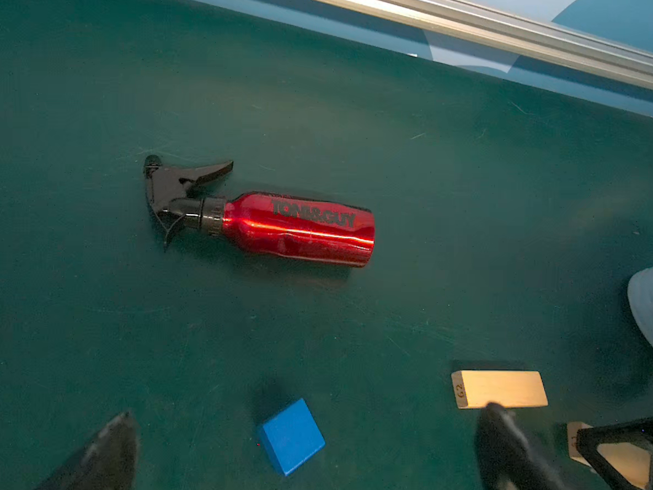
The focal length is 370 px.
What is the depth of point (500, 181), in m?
0.42
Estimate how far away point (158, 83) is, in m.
0.36
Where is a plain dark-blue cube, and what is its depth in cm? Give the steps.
Position in the image: (292, 437)
Edge pixels: (268, 454), (315, 423)
Span in pixels = √((315 - 268)² + (454 - 423)²) = 56 px
Physical span ≈ 3.2 cm
Distance from the camera = focal length × physical span / span in pixels = 370 × 3.2 / 56 = 21.1 cm
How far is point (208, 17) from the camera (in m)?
0.42
